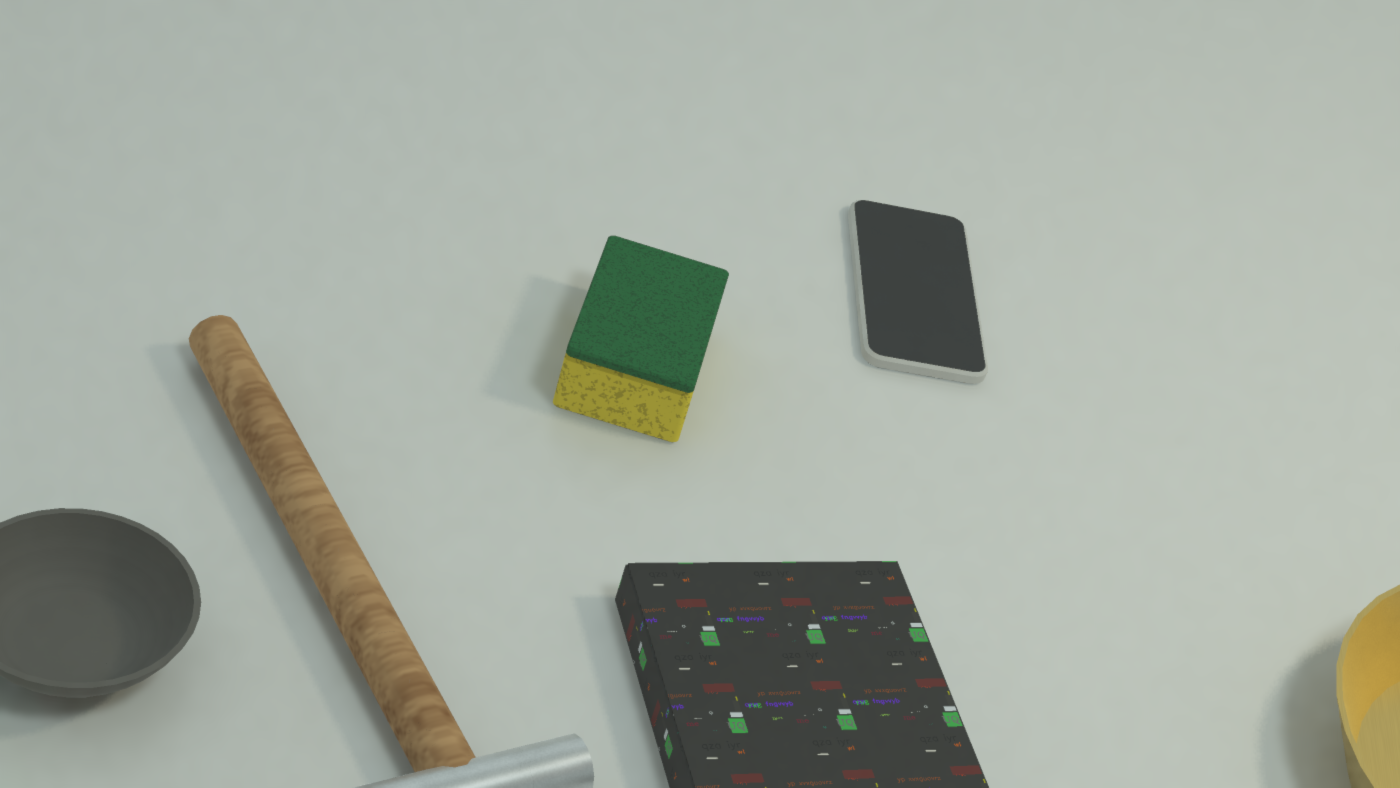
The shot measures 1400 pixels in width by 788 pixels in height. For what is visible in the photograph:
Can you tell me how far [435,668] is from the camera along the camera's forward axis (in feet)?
3.616

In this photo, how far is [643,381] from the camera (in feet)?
4.040

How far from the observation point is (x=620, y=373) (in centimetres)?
123.1

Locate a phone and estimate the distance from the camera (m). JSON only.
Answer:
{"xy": [916, 292], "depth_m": 1.384}

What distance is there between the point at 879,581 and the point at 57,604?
0.372m

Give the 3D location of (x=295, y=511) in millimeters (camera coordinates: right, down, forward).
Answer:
(-181, 53, 1125)

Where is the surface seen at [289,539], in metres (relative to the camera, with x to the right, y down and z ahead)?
(-0.186, 0.066, 1.140)

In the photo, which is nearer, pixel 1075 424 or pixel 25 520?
pixel 25 520

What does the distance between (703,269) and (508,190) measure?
14.2cm

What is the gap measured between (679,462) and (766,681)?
167 mm

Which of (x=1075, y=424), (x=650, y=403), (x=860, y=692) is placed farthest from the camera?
(x=1075, y=424)

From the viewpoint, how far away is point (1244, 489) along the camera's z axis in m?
1.334

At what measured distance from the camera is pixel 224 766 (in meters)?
1.034

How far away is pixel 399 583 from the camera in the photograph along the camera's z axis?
1136mm

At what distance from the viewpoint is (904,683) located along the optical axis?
1.129 meters

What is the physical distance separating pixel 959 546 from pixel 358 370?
30.9 centimetres

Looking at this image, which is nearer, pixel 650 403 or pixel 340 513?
pixel 340 513

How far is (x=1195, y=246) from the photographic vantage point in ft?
4.921
